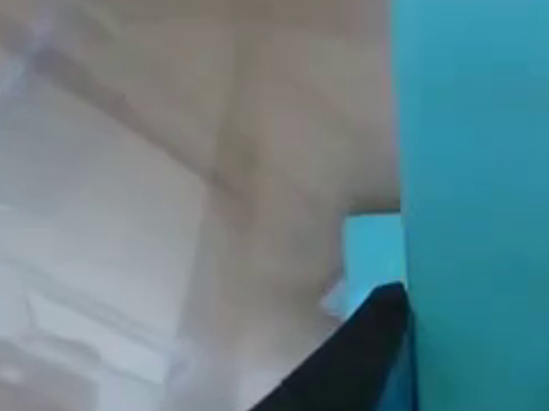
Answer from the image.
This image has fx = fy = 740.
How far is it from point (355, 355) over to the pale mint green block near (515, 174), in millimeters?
30mm
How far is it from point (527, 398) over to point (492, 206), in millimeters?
25mm
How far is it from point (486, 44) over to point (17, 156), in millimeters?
127mm
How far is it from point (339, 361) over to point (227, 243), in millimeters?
120mm
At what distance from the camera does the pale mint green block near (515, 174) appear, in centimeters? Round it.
9cm
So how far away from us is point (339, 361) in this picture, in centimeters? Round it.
8cm
